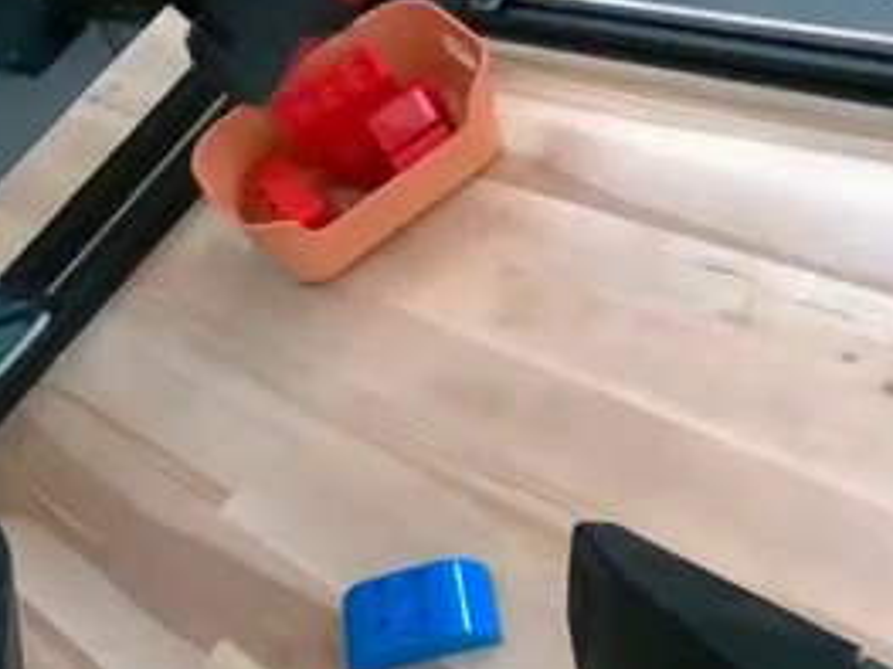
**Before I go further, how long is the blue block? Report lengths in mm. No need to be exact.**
62

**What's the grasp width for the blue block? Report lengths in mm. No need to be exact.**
36

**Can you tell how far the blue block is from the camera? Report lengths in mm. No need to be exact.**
427

